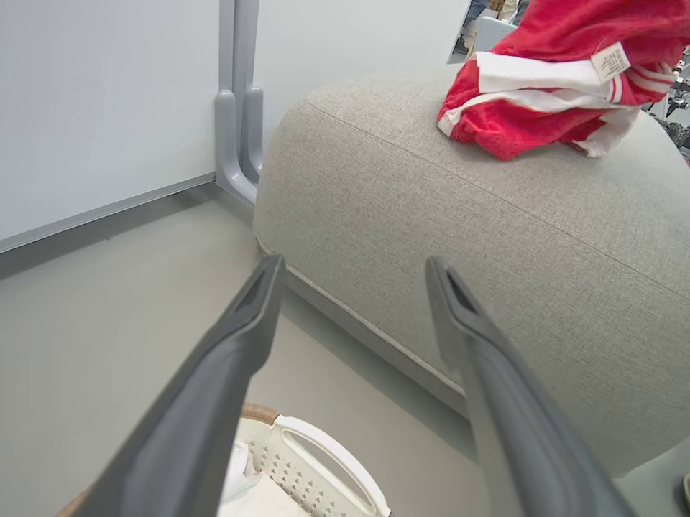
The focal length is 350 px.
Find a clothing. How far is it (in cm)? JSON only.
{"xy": [553, 85], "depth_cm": 30.8}
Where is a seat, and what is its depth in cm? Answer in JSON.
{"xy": [496, 236], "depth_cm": 31.8}
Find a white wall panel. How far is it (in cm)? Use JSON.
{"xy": [29, 129], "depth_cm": 40.9}
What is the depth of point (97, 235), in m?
0.59
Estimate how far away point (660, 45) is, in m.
0.30
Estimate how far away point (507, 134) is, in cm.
32.7
